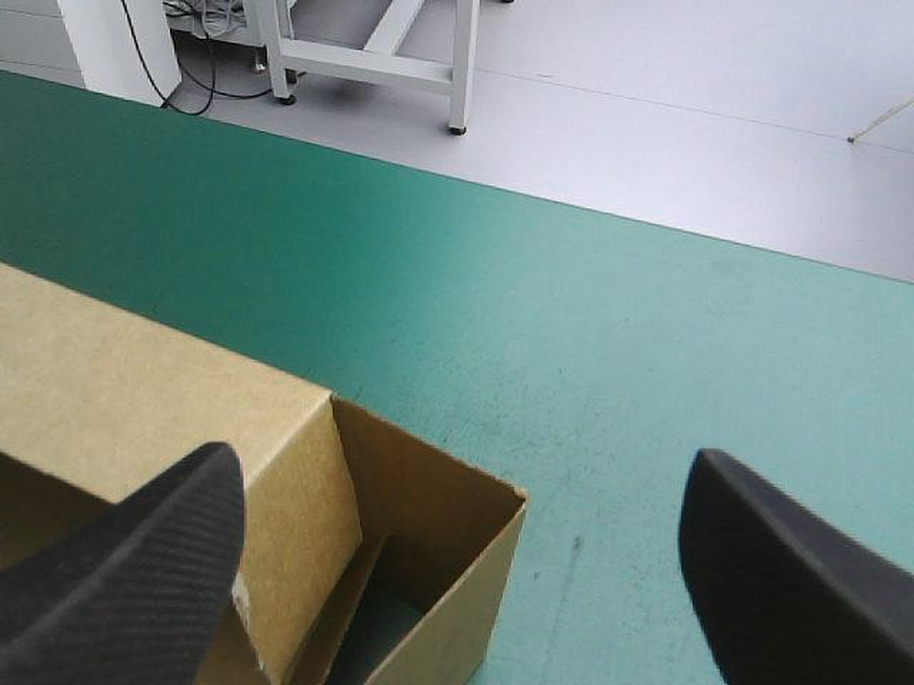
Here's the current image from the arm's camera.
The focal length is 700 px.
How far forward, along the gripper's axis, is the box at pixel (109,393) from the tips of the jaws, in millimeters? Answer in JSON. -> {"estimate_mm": 174}
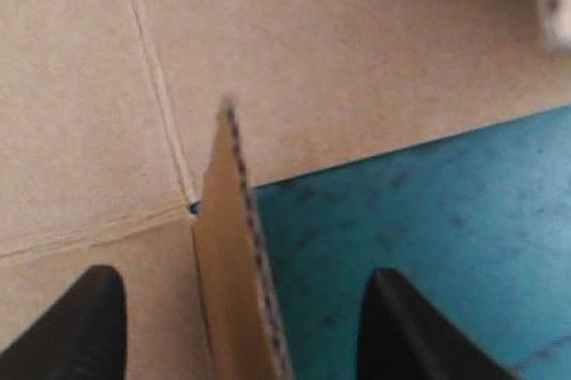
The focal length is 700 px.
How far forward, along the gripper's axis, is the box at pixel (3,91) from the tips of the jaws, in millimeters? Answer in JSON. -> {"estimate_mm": 71}
